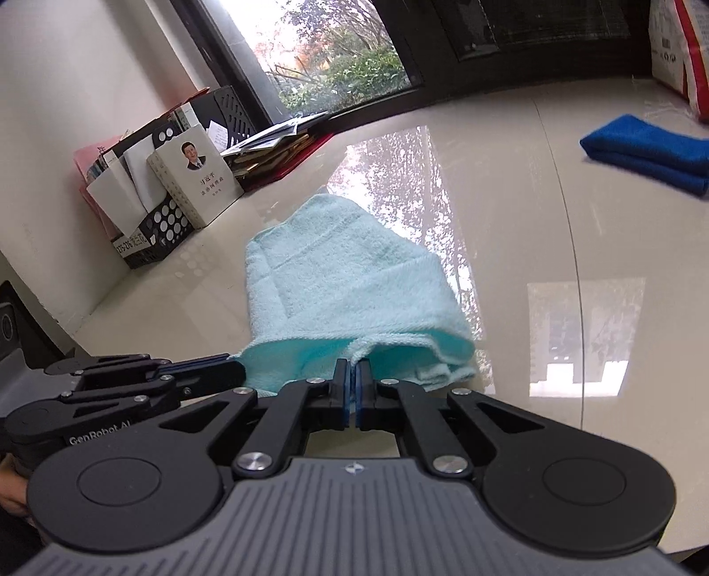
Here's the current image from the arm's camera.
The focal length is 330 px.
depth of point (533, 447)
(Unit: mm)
about 56 mm
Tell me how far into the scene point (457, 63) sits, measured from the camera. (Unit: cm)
about 66.1 cm
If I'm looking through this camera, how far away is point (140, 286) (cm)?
about 66.0 cm
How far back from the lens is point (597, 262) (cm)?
about 18.8 cm
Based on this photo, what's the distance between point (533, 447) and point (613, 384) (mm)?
about 123 mm
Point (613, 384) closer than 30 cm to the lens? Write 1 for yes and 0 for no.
1
